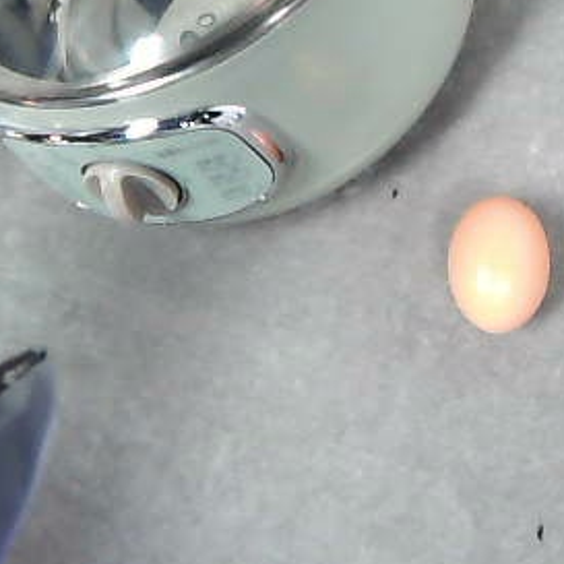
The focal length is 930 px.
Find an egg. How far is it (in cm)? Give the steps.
Location: (498, 261)
Endpoints: (498, 197), (498, 333)
Apparent span = 333 - 197 = 136 px
Actual span ≈ 5.7 cm
Depth = focal length × actual span / apparent span = 930 × 5.7 / 136 = 39.0 cm
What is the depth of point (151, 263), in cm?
46.9
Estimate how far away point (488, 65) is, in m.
0.462
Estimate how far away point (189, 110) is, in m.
0.349
